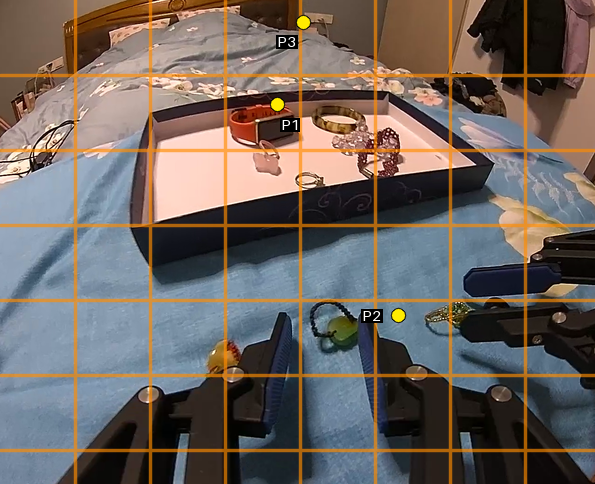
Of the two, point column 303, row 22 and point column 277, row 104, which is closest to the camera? point column 277, row 104
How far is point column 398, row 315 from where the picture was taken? 0.144 m
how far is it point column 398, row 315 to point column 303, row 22 2.491 m
